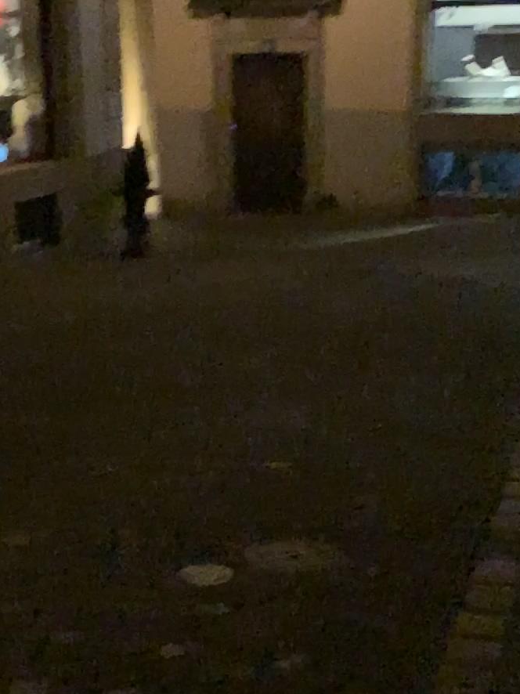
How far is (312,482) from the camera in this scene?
4623 millimetres

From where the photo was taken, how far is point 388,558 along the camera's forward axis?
12.8 feet

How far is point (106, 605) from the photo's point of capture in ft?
11.5

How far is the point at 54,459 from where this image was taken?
15.8 ft
